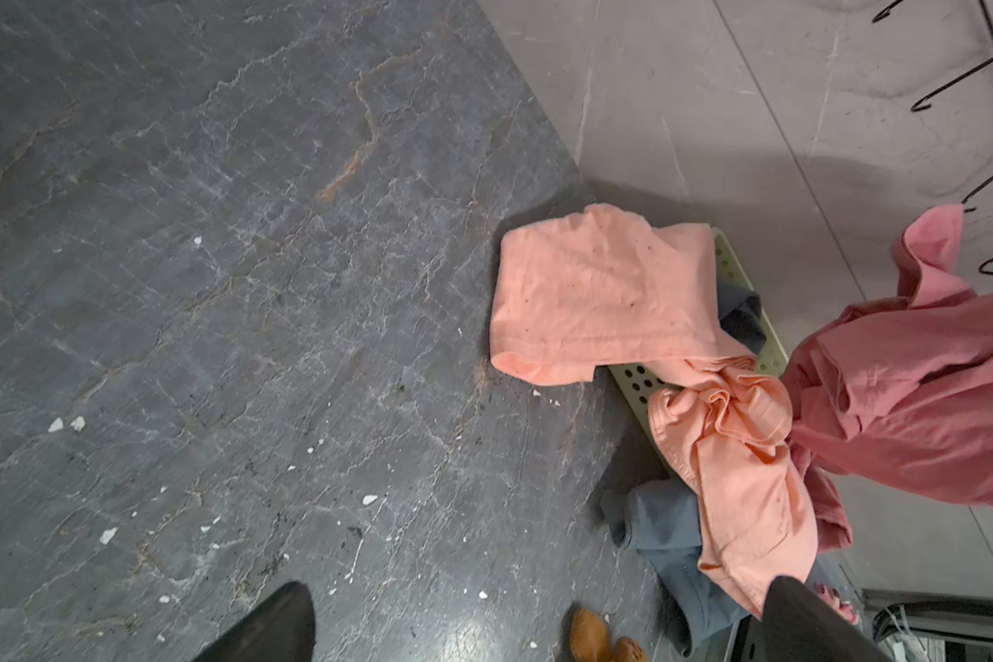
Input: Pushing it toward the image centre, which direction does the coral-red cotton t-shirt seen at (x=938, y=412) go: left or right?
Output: left
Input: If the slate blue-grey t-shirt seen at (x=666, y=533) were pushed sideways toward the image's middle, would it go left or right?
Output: left
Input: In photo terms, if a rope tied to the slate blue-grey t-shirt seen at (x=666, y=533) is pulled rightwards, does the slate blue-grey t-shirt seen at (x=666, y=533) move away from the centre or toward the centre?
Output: away from the centre
